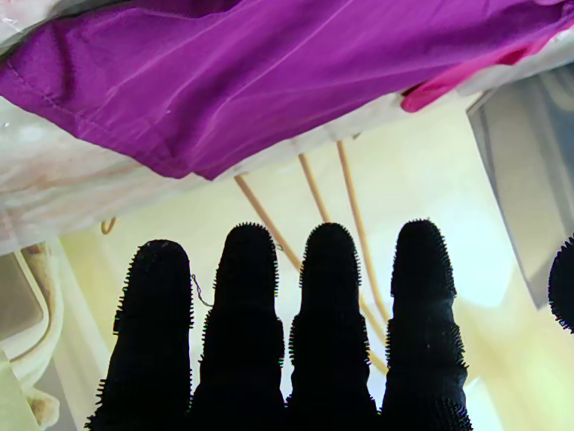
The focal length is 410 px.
Let me know the depth of pixel (75, 124). Use cm. Tell me briefly.
Answer:
22.3 centimetres, roughly.
Let me know the depth of pixel (553, 155). Use cm. Tell me briefly.
Answer:
70.8 centimetres, roughly.
Let me know the depth of pixel (417, 156). Use cm. Tell me briefly.
Answer:
64.2 centimetres, roughly.
